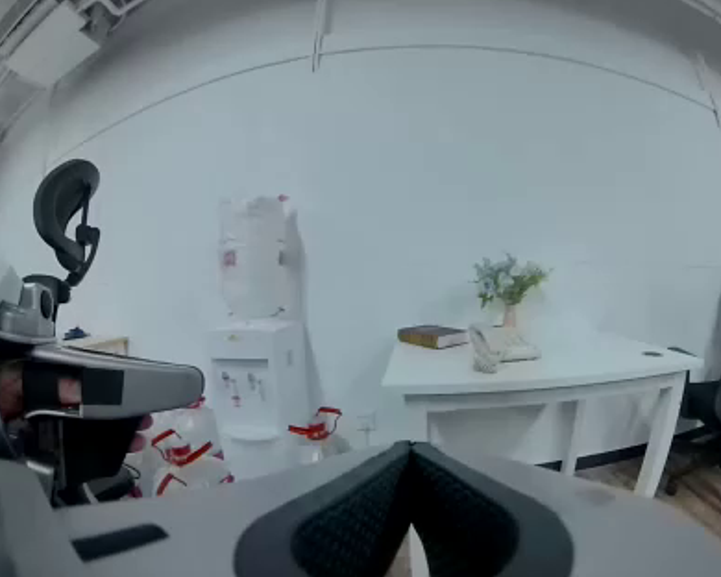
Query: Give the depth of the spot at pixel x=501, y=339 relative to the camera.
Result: 27.1 in
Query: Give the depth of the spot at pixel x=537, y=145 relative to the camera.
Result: 41.4 in
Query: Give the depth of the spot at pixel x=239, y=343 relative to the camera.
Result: 37.5 in
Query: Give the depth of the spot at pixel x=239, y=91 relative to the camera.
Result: 51.5 in
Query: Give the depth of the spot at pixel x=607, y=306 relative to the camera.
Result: 38.8 in
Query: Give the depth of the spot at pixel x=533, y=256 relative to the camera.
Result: 41.6 in
